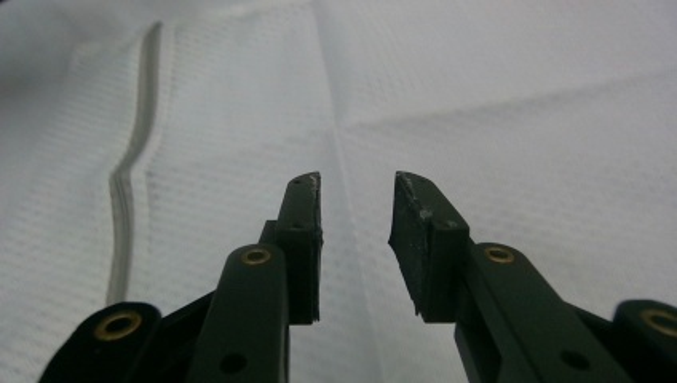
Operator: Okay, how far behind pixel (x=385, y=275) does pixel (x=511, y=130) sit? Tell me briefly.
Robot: 0.026 metres farther.
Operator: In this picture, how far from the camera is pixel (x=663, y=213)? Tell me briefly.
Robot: Estimated at 0.157 metres.
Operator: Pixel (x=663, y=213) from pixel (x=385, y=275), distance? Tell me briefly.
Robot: Somewhere around 0.130 metres.
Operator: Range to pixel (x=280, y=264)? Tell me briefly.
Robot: Pixel (x=280, y=264) sits about 0.067 metres away.
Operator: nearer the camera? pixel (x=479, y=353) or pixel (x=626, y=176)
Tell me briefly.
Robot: Going with pixel (x=479, y=353).
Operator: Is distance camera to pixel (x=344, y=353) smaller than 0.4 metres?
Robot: Yes
